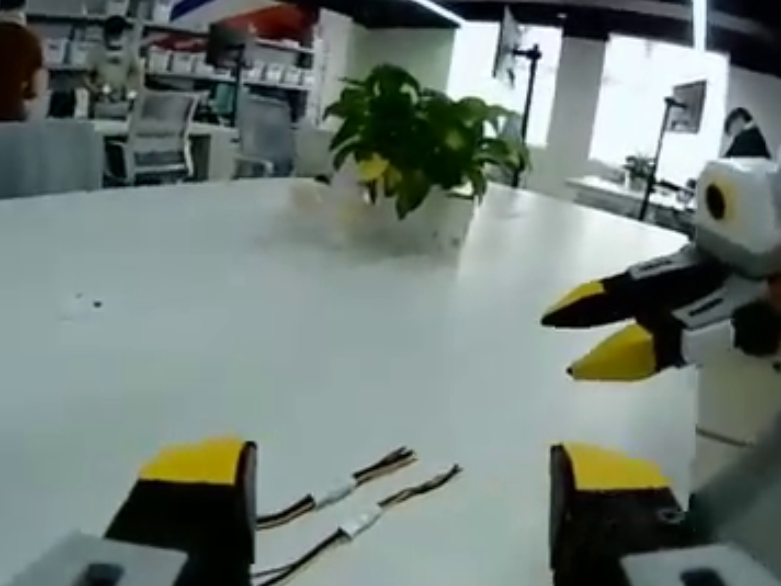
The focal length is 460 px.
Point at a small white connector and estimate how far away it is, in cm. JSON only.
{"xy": [354, 523], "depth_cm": 24.6}
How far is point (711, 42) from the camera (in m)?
4.377
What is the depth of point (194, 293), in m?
0.531
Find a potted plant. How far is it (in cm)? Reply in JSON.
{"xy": [411, 156], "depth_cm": 78.5}
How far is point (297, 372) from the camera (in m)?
0.413
